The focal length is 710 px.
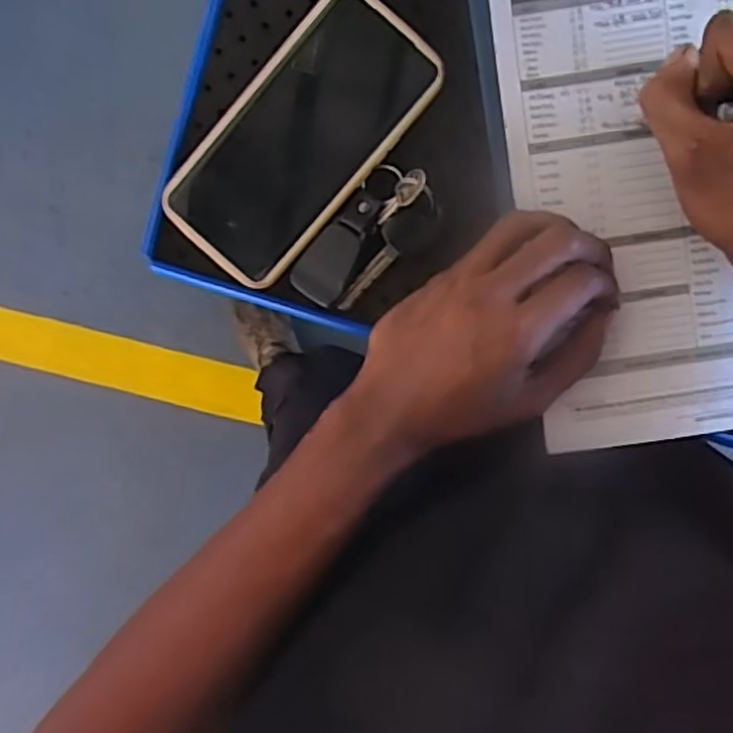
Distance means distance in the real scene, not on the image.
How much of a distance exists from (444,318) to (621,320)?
112 mm

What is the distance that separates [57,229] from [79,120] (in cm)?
21.2

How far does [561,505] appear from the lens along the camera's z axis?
363 millimetres

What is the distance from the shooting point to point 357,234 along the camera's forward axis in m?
0.40

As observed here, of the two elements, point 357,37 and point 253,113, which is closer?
point 253,113

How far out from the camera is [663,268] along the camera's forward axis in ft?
1.29

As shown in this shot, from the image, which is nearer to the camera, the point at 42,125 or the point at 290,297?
the point at 290,297

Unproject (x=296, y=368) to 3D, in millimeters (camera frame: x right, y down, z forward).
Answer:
(-79, 1, 823)

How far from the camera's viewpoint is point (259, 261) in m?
0.41

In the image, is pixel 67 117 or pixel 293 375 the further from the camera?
pixel 67 117

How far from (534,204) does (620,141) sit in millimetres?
59

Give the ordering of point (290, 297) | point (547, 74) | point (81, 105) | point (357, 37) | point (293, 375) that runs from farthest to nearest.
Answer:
point (81, 105)
point (293, 375)
point (357, 37)
point (290, 297)
point (547, 74)

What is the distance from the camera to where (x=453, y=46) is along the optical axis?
1.288 feet

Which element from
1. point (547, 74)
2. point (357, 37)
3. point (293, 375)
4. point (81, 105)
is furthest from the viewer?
point (81, 105)

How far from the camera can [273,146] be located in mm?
406

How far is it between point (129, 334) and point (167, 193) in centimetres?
105.5

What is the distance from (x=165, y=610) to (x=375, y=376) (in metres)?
0.16

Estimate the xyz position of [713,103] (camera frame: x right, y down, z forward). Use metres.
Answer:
(0.163, -0.124, 0.323)

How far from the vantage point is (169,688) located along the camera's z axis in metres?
0.35

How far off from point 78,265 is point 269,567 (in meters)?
1.17

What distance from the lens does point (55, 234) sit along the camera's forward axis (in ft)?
4.53

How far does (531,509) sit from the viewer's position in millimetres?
363

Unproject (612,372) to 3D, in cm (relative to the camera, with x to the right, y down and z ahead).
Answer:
(14.0, 0.3, 39.9)
